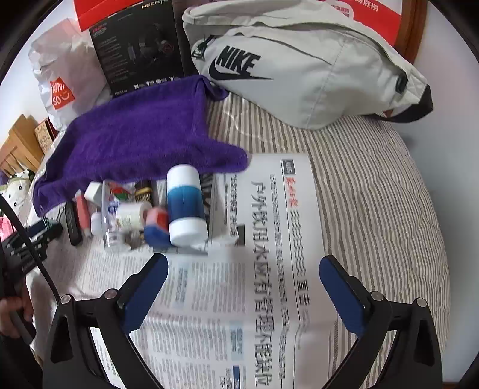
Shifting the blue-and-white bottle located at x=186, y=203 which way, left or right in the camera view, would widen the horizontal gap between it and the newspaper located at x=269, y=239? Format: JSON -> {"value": "left"}
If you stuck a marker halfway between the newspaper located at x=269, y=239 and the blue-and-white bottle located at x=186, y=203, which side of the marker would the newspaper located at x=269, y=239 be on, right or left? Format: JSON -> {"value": "right"}
